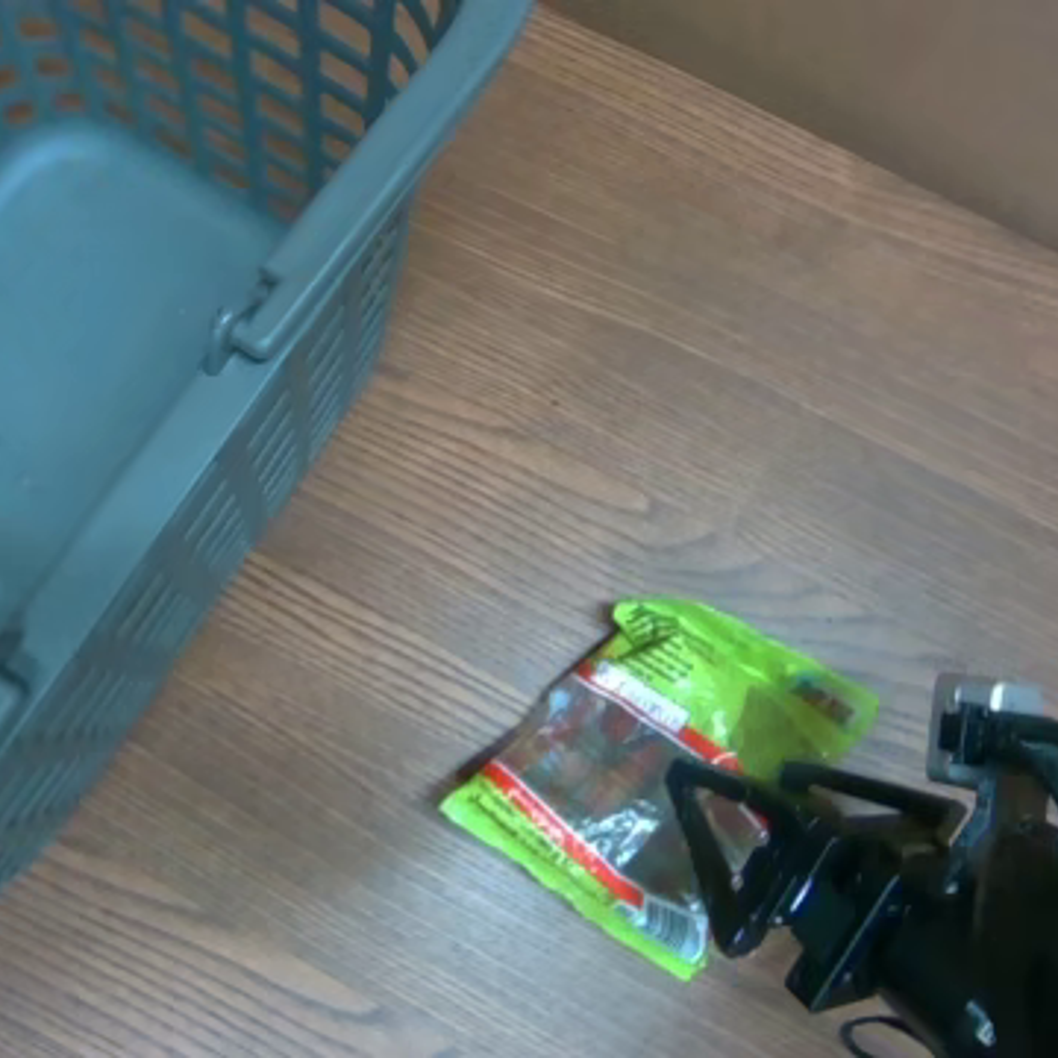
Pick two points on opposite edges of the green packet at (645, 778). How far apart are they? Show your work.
Physical size ≈ 15.6 cm
Endpoints: (565, 894), (750, 629)
Size in pixels = √((750 − 565)² + (894 − 629)²) = 323 px
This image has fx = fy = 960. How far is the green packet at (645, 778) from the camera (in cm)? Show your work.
Depth = focal length × physical size / size in pixels = 960 × 15.6 / 323 = 46.4 cm
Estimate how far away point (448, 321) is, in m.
0.530
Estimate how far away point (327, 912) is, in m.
0.458
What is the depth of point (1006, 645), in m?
0.504
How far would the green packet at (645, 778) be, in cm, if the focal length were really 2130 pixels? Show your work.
Depth = focal length × physical size / size in pixels = 2130 × 15.6 / 323 = 102.9 cm
